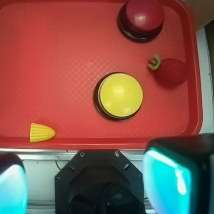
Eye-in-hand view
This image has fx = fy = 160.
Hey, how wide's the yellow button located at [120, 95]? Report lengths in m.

0.07 m

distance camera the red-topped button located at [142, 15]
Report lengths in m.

0.26 m

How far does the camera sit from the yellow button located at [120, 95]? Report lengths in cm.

26 cm

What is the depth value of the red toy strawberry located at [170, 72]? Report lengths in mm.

257 mm

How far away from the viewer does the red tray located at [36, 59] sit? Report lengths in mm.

292 mm

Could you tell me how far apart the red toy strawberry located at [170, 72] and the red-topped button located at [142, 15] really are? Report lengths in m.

0.11 m

